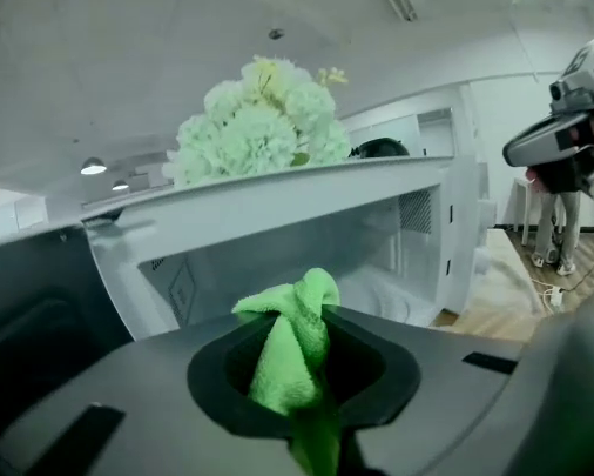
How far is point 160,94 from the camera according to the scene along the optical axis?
236.9 centimetres

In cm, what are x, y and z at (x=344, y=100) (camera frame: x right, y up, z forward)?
(89.1, 250.1, 261.6)

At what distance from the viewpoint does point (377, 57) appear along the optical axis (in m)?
1.874

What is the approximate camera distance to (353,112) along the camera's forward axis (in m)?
2.637

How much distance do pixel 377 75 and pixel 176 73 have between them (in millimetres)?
3610

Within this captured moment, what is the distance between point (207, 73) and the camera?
231.6cm

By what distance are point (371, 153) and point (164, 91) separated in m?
4.257

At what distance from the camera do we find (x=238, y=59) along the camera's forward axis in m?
2.189

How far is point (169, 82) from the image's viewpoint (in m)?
2.186

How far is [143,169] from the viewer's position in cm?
436.8

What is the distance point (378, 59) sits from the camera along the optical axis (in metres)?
1.888

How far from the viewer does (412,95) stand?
196.8cm

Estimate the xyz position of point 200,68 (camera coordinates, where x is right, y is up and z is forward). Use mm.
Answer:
(-1817, 3058, 2139)

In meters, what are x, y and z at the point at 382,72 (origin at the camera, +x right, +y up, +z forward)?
(1.418, 2.653, 1.981)
